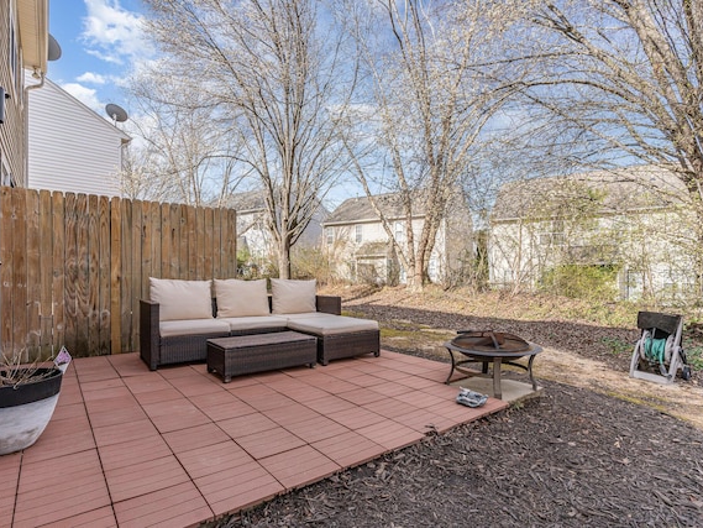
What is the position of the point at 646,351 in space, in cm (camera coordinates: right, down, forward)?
(331, 98, 455)

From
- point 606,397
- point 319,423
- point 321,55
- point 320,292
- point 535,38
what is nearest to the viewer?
point 319,423

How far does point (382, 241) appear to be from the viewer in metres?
17.4

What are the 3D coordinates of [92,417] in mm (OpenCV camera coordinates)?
(-1880, 1109, 2934)

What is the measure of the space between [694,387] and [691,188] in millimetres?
3878

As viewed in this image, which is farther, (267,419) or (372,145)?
(372,145)

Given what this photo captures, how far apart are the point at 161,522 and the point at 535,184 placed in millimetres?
8611

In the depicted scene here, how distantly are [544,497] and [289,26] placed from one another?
9590 mm

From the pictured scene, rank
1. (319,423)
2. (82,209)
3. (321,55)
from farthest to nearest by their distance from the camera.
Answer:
(321,55)
(82,209)
(319,423)

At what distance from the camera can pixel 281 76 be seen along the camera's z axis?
355 inches

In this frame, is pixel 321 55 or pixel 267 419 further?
pixel 321 55

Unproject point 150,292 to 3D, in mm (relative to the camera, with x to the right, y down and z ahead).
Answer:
(-2369, 334, 4765)

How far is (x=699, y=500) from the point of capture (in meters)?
2.12

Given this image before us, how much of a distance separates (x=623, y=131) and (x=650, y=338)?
3843 millimetres

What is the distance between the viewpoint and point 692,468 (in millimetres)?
2455

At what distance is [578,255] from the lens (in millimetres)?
8727

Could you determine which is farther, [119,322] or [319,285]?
[319,285]

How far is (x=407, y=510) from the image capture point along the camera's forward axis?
1972 millimetres

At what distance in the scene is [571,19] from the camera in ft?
22.2

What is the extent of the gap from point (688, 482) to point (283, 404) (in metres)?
2.64

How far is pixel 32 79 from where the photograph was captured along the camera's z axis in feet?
32.8

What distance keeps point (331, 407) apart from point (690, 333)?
634 cm

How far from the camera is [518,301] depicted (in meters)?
9.72
